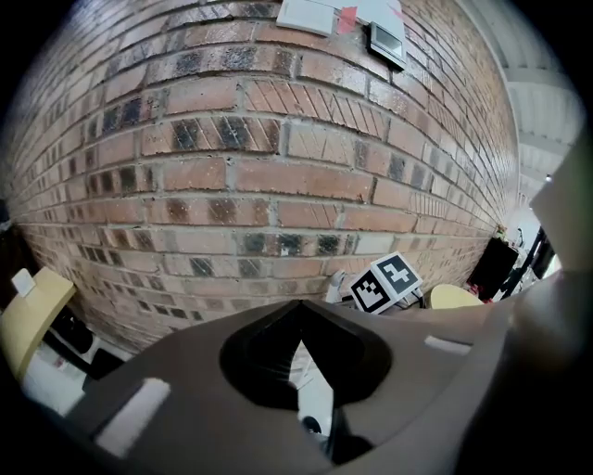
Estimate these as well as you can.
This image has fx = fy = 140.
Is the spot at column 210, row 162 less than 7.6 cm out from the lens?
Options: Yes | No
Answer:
No
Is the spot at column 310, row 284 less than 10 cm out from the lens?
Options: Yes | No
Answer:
No
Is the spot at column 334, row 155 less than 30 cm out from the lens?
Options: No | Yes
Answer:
Yes
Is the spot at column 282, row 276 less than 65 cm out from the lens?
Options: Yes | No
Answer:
Yes
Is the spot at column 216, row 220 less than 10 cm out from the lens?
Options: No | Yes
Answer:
No
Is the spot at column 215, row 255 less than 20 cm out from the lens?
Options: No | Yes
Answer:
No
